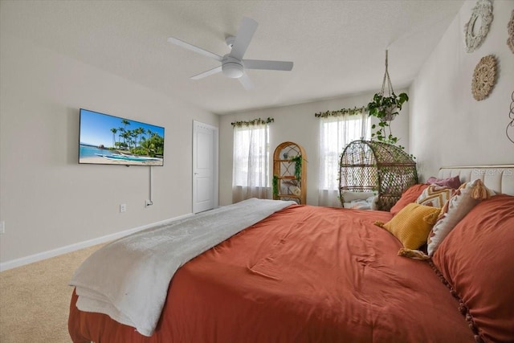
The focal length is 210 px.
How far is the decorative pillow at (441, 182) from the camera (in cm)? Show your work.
Edges: (427, 184), (460, 182)
Actual size ≈ 25.8 cm
Apparent size = √((460 - 427)² + (184 - 182)²) = 33 px
Depth = focal length · actual size / apparent size = 210 · 25.8 / 33 = 164.2 cm
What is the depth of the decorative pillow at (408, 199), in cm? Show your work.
Edges: (391, 214), (423, 183)
Actual size ≈ 40.3 cm
Apparent size = √((423 - 391)² + (214 - 183)²) = 45 px
Depth = focal length · actual size / apparent size = 210 · 40.3 / 45 = 188.1 cm
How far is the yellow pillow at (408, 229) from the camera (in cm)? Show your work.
Edges: (376, 222), (424, 244)
Actual size ≈ 30.5 cm
Apparent size = √((424 - 376)² + (244 - 222)²) = 53 px
Depth = focal length · actual size / apparent size = 210 · 30.5 / 53 = 120.8 cm
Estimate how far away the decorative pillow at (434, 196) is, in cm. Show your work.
Edges: (415, 201), (453, 189)
Actual size ≈ 26.2 cm
Apparent size = √((453 - 415)² + (201 - 189)²) = 40 px
Depth = focal length · actual size / apparent size = 210 · 26.2 / 40 = 137.6 cm
